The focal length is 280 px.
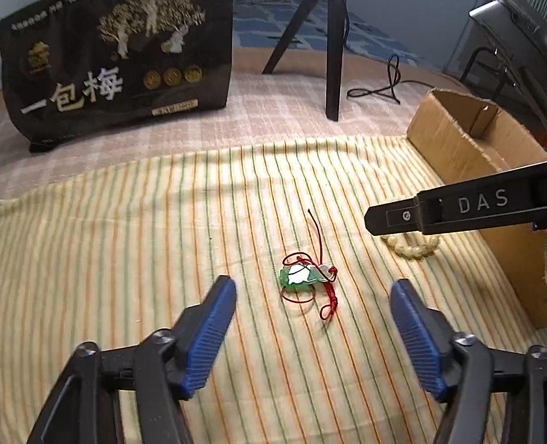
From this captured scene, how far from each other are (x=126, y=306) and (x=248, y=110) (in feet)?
0.728

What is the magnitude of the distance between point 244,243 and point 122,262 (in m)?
0.081

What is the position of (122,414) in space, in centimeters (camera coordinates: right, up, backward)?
(-8.3, -10.0, -10.6)

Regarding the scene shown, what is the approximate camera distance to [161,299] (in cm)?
14.9

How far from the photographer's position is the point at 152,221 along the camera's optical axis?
17.8cm

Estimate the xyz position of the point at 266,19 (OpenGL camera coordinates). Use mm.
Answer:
(-37, 550, -624)

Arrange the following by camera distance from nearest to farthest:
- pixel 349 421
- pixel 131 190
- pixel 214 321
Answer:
pixel 214 321 → pixel 349 421 → pixel 131 190

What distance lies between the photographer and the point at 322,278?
6.59 inches

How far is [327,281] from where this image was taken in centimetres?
16.6

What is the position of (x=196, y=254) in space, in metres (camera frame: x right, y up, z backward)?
(-0.048, -0.020, -0.170)

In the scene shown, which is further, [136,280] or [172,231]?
[172,231]

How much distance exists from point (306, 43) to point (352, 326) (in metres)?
0.553

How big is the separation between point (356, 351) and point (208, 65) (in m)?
0.261

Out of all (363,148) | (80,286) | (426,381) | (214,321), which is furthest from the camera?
(363,148)

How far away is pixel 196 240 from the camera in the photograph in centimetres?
17.5

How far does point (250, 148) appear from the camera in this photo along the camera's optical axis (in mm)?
228

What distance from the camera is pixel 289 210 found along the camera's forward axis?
0.650 feet

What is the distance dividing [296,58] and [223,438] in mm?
467

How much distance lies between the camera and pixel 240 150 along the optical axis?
8.88 inches

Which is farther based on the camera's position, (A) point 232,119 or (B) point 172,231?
(A) point 232,119

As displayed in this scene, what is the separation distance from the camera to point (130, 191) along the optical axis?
0.190 meters

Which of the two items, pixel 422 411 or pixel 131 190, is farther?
pixel 131 190

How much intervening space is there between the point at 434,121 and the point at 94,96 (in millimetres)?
327
